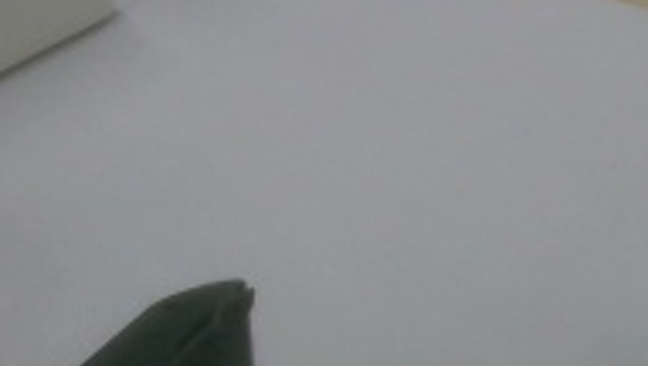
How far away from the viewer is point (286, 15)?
409mm

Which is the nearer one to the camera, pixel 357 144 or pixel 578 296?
pixel 578 296

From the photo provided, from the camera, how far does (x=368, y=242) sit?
0.268 m

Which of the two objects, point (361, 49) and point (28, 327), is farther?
point (361, 49)

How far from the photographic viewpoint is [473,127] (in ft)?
1.025

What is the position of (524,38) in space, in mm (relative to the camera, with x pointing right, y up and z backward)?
(99, 71, -362)

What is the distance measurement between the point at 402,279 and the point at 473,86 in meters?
0.122

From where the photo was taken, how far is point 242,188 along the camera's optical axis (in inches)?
11.87

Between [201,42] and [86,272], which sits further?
[201,42]

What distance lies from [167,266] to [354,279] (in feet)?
0.221

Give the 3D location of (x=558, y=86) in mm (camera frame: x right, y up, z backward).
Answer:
(106, 44, -328)

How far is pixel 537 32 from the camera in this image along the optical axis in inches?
14.40

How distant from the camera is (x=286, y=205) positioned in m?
0.291

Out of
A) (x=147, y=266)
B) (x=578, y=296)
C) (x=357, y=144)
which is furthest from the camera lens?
(x=357, y=144)

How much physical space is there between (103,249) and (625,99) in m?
0.222

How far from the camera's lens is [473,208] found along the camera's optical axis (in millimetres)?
274

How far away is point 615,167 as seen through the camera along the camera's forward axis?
0.280 metres

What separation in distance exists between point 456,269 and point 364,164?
0.070m

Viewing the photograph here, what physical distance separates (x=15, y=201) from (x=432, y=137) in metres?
0.165

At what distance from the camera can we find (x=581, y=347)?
21.8 cm

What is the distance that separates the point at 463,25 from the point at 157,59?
151 mm

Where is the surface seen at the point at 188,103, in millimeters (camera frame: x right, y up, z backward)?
(-58, 35, -355)

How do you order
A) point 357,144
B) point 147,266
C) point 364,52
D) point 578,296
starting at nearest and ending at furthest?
point 578,296 → point 147,266 → point 357,144 → point 364,52
